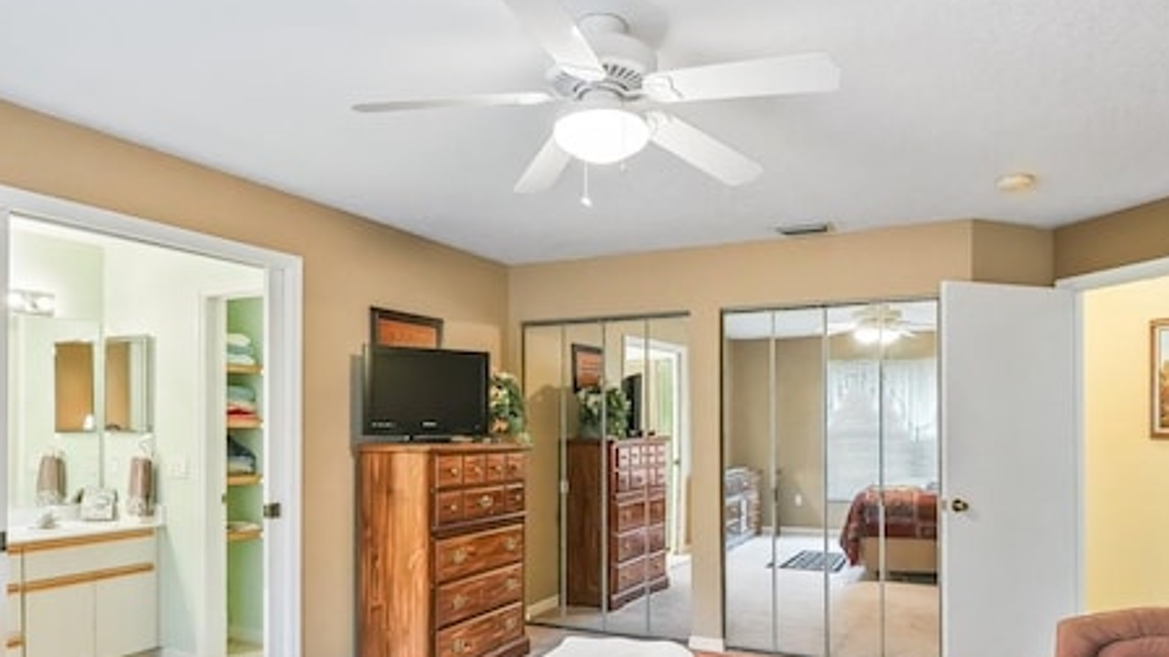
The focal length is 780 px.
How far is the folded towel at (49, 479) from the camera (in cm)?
455.9
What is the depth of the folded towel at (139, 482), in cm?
457.0
